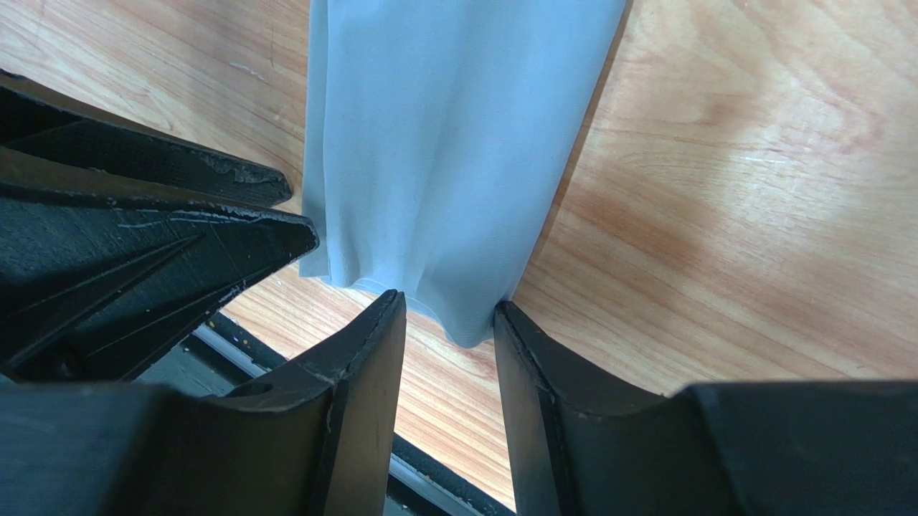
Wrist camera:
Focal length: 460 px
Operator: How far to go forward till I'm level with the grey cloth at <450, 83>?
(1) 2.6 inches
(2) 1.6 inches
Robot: 2
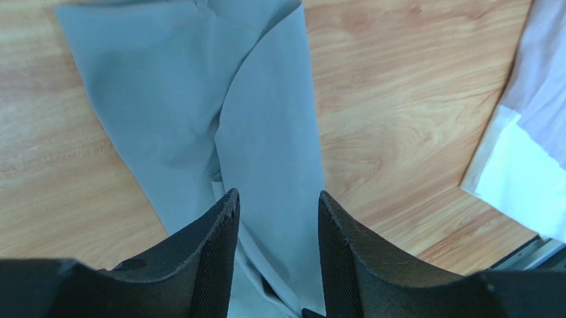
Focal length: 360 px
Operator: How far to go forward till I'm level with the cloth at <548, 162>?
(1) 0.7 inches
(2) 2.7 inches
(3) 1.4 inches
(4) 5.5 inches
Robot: 4
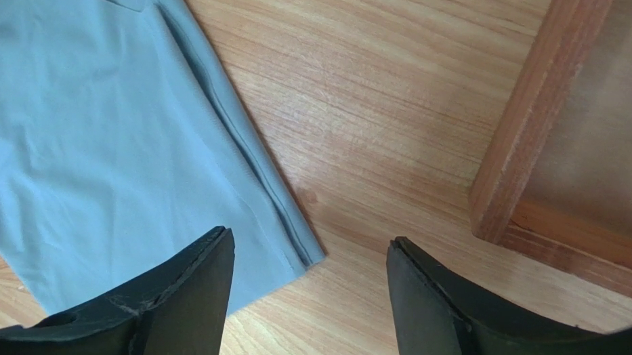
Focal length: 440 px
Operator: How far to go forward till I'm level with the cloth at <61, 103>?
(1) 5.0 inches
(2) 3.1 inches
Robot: 2
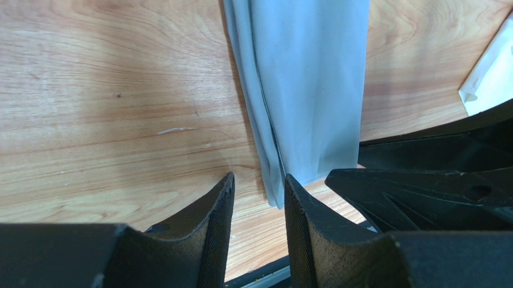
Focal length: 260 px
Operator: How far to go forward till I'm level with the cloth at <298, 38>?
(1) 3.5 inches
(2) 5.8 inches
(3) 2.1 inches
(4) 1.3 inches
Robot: 3
